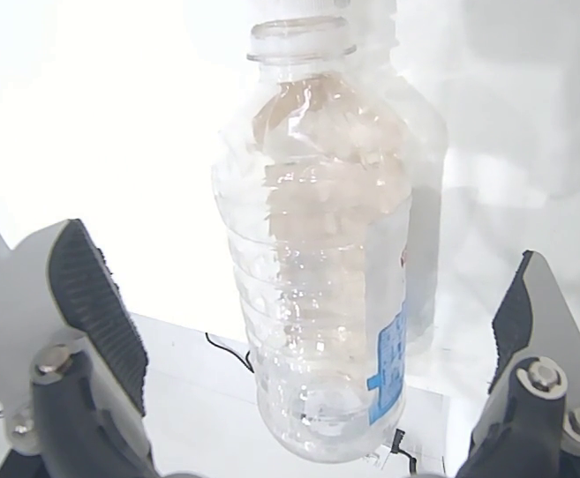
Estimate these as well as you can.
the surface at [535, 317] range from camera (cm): 9.4
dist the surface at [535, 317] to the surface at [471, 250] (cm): 7.5
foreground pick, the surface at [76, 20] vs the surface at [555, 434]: surface at [555, 434]
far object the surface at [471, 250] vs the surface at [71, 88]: surface at [71, 88]
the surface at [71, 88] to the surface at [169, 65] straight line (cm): 6.5
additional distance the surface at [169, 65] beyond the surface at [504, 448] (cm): 11.0
